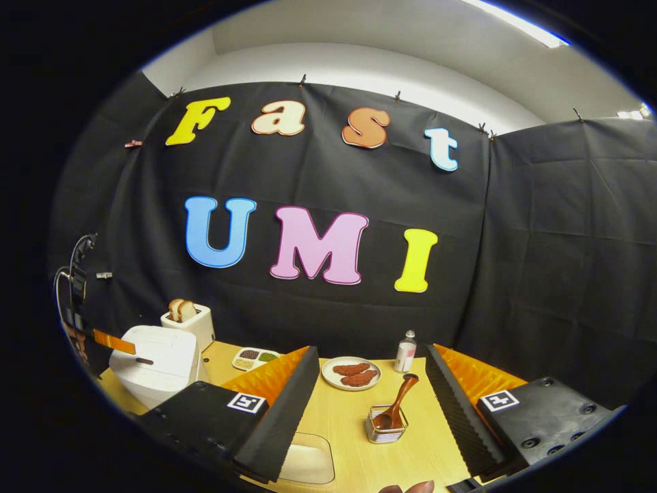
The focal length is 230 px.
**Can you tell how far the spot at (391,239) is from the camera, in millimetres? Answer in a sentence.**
Measured from the camera, the spot at (391,239) is 864 mm away.

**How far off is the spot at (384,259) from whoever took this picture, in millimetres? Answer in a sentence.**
The range from the camera to the spot at (384,259) is 862 mm.

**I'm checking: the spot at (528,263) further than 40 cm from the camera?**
yes

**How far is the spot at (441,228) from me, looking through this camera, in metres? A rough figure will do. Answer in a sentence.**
The spot at (441,228) lies at roughly 0.89 m from the camera.

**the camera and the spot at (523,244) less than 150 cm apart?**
yes

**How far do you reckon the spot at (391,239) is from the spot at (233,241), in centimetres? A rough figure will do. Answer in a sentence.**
The real-world distance between the spot at (391,239) and the spot at (233,241) is approximately 64 cm.

